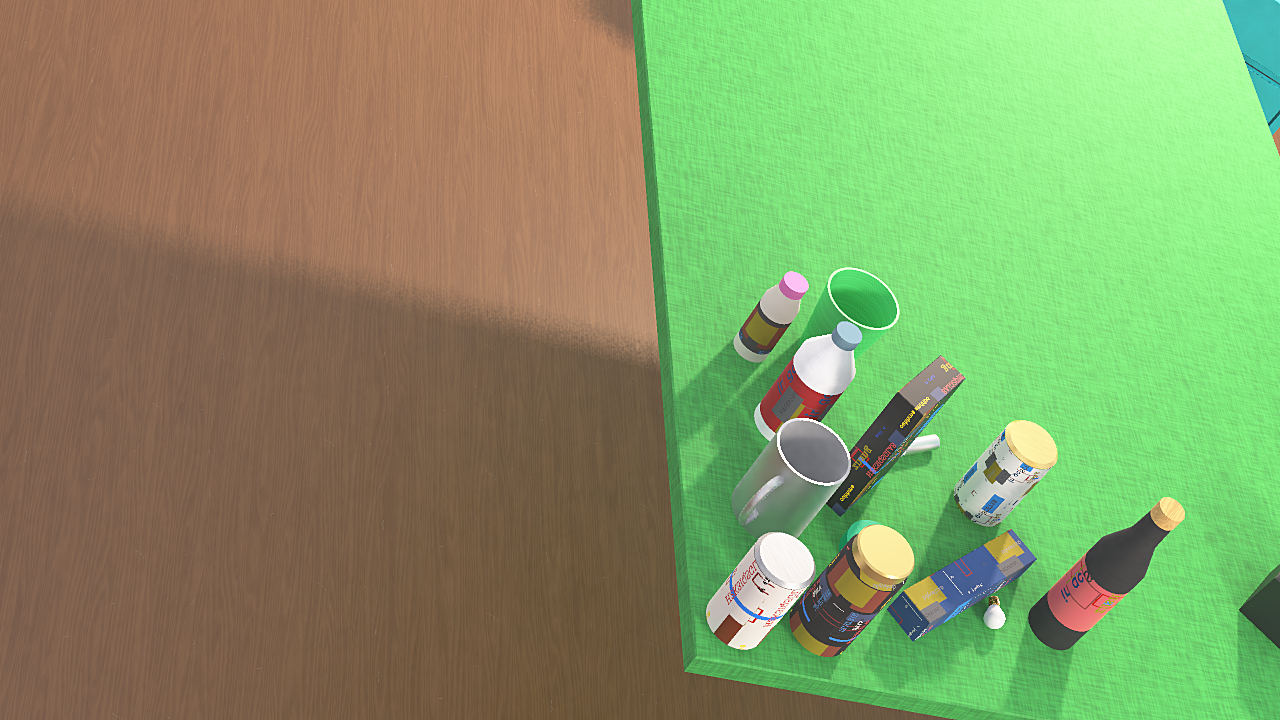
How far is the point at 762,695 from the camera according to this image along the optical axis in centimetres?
295.7

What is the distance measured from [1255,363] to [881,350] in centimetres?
60.0

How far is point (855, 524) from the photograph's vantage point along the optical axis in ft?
7.127

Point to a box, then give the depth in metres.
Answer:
[895,431], 2.099 metres

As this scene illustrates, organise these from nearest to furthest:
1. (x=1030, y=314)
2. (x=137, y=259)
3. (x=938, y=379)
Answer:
(x=938, y=379) < (x=1030, y=314) < (x=137, y=259)

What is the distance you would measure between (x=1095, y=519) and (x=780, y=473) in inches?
19.35

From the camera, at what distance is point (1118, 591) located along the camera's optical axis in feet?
6.956

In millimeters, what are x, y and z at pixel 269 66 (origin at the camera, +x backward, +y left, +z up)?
(-3368, 616, 488)

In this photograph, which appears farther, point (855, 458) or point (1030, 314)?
point (1030, 314)

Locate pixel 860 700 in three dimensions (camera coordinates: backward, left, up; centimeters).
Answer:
(-208.0, -22.6, -34.9)

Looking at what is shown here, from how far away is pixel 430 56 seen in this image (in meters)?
3.547

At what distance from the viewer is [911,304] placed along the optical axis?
247.1cm

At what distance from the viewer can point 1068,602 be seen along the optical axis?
215.7 cm

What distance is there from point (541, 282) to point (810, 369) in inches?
47.85

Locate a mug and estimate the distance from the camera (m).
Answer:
(785, 489), 2.072 m

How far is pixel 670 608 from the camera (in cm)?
299.0

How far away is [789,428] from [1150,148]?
41.35 inches

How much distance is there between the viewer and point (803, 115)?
8.603 feet

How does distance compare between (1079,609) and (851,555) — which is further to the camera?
(1079,609)
